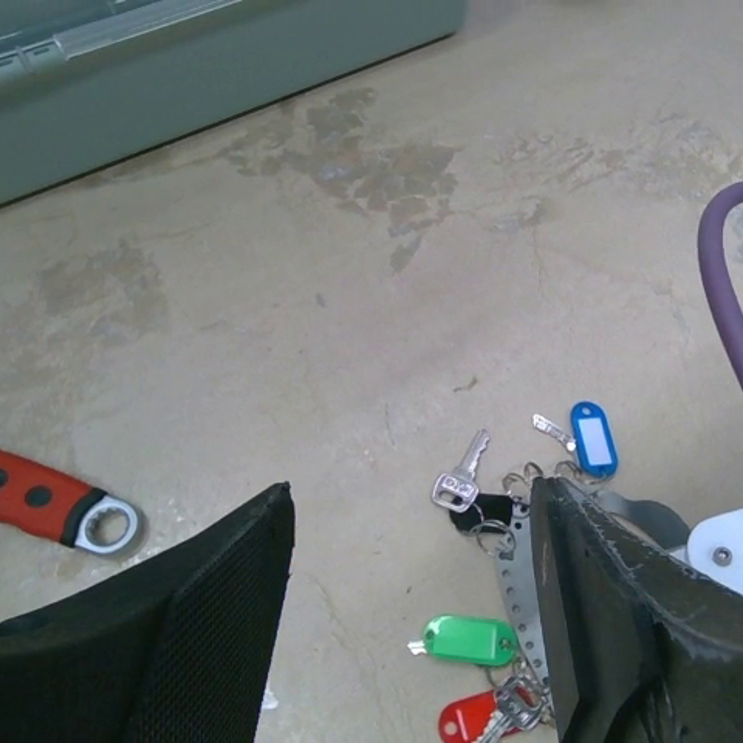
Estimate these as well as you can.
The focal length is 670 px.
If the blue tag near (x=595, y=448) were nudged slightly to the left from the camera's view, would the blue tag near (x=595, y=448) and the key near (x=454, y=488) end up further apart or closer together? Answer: closer together
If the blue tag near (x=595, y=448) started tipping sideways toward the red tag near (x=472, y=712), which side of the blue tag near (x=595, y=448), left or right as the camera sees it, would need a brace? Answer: left
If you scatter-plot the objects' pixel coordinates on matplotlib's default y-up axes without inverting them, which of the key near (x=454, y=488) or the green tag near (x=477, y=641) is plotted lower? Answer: the key
